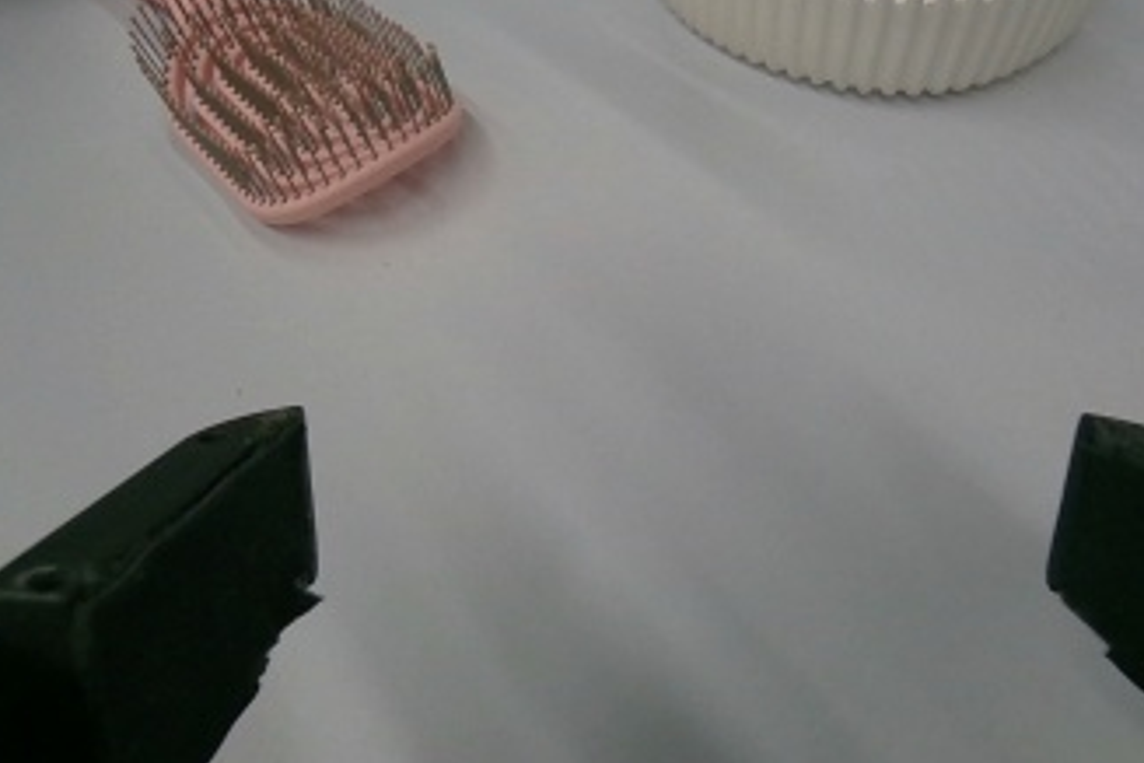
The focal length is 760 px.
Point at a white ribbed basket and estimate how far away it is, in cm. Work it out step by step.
Pixel: (935, 33)
Edge pixels: (690, 24), (1075, 24)
Apparent size = 1075 − 690 = 385 px
Actual size ≈ 11.5 cm
Distance from the camera = focal length × actual size ÷ apparent size = 760 × 11.5 ÷ 385 = 22.7 cm
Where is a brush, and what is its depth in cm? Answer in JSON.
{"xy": [302, 89], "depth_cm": 24.0}
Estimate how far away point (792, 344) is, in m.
0.18
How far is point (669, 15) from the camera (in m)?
0.27
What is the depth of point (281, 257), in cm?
21.6
